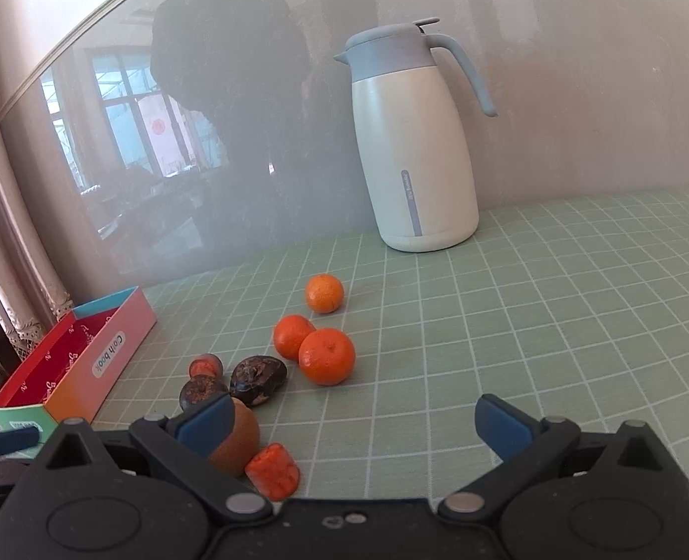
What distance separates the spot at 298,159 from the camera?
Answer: about 53.3 centimetres
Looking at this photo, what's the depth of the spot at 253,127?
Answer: about 51.9 centimetres
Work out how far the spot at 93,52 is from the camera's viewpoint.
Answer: about 47.2 centimetres
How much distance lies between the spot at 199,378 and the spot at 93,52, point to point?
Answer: about 64.2 centimetres
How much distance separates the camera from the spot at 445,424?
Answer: about 21.7 centimetres
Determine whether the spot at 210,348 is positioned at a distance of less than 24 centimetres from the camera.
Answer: no
